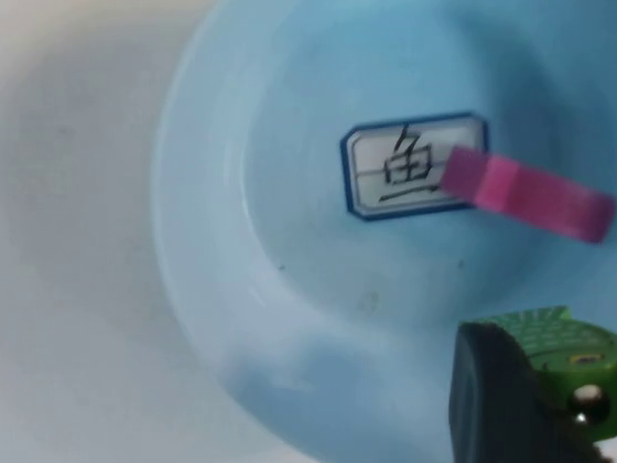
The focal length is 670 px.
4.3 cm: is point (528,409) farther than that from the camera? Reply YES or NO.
YES
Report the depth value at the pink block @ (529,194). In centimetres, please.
15.3 cm
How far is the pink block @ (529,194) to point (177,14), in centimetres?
9.5 cm
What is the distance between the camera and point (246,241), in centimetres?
17.1 cm
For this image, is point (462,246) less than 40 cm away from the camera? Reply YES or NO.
YES
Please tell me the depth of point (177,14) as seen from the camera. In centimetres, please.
16.7 cm
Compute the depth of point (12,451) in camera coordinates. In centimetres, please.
18.3 cm
